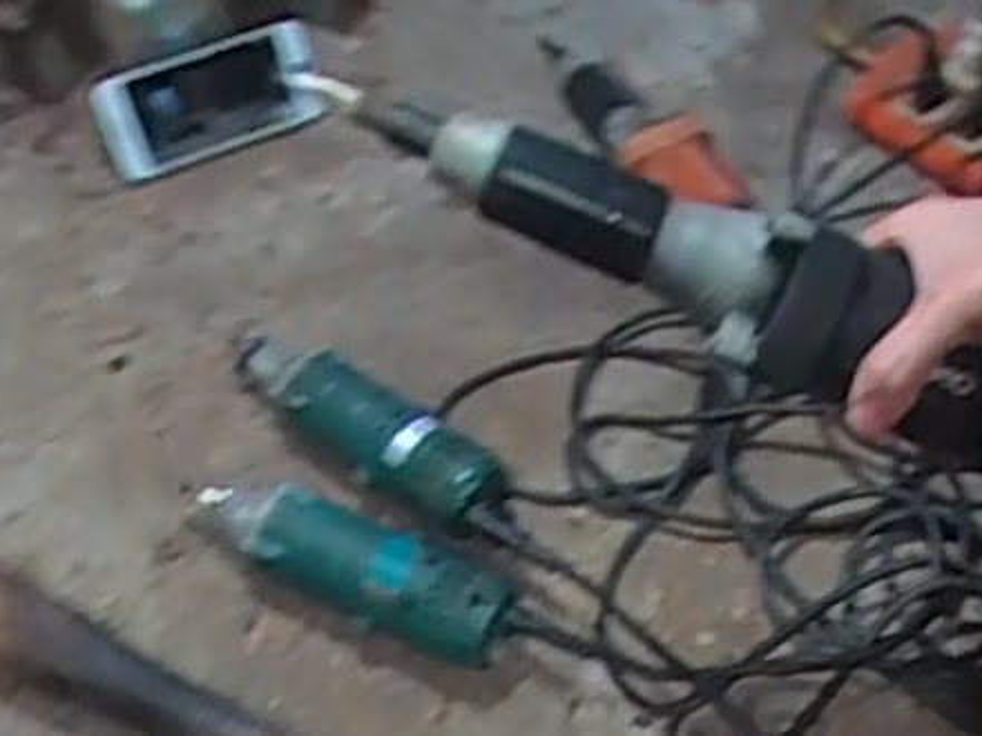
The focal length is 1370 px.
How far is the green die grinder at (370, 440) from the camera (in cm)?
81.0
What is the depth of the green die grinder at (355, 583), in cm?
74.8
